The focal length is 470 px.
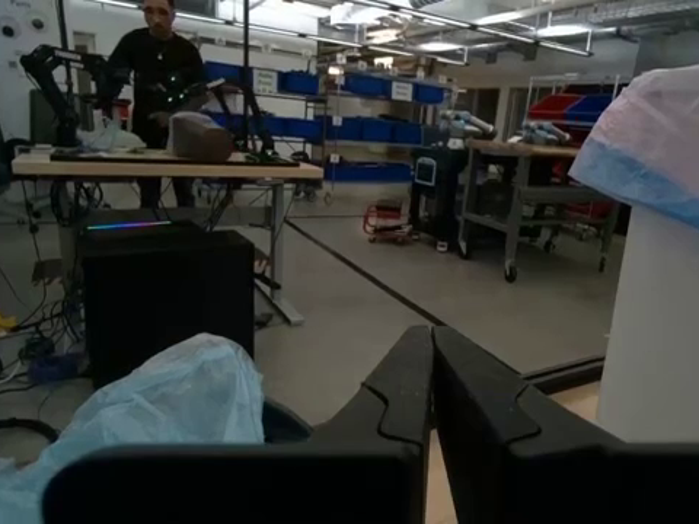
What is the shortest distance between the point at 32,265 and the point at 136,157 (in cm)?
200.3

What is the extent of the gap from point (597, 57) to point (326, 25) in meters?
2.943

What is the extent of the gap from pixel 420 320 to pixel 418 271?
0.900 meters

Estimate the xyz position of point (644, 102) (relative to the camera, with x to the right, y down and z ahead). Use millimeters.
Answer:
(160, -87, 241)

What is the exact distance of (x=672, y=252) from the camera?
0.243 metres

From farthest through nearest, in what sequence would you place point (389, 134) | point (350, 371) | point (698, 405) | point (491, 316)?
point (389, 134), point (491, 316), point (350, 371), point (698, 405)

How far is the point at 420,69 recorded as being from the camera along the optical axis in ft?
17.092

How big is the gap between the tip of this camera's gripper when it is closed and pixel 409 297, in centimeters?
295.6

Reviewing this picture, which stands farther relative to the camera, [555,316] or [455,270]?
[455,270]

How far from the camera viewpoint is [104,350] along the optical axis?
1776 millimetres

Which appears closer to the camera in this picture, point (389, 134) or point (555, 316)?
point (555, 316)

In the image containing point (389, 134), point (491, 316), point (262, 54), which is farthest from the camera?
point (262, 54)

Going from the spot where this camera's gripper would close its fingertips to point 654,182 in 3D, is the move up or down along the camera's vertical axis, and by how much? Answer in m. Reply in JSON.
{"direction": "up", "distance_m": 0.062}

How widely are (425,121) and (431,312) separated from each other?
7.877ft

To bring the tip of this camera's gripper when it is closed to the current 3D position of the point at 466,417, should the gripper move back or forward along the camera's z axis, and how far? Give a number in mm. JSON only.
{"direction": "back", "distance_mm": 33}

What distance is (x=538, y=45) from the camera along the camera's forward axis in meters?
4.917

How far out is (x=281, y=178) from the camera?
5.704ft

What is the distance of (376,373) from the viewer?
80 millimetres

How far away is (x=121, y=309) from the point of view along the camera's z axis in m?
1.759

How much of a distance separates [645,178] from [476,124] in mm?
3535

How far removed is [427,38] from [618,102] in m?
5.483

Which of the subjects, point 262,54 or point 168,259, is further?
point 262,54

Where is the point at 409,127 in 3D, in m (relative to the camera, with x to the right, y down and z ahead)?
(0.555, -1.222, 4.264)

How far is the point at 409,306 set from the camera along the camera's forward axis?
2.908m

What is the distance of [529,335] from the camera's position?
2576 mm

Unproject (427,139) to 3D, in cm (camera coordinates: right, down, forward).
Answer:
(68.0, -106.3, 404.8)

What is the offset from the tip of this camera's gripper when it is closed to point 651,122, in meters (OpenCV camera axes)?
(0.139, -0.094, 0.126)
